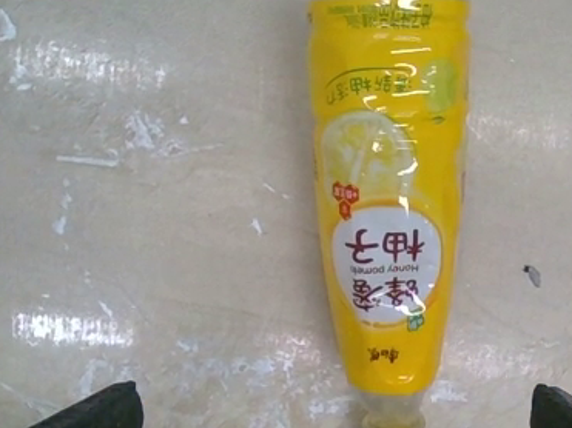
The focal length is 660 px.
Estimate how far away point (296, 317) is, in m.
0.335
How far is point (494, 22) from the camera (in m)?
0.318
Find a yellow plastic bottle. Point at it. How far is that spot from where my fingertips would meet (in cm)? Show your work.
Where the fingertips would meet: at (335, 399), depth ≈ 14.8 cm
Yellow plastic bottle: at (390, 37), depth ≈ 24.5 cm
Ahead = object depth - fingertip depth = 24.5 - 14.8 = 9.7 cm
Right of the fingertips ≈ 1.5 cm
Down from the fingertips ≈ -11.8 cm
Total distance = √(ahead² + right² + down²) = √(9.7² + 1.5² + (-11.8)²) = 15.3 cm
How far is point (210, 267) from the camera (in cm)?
32.1
